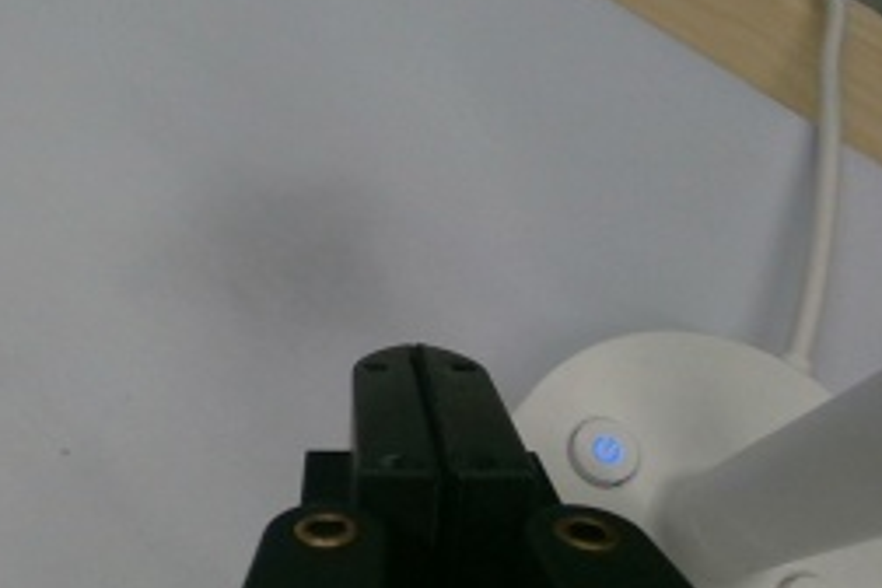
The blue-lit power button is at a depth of 176 millimetres.
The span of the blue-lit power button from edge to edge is 15 millimetres.
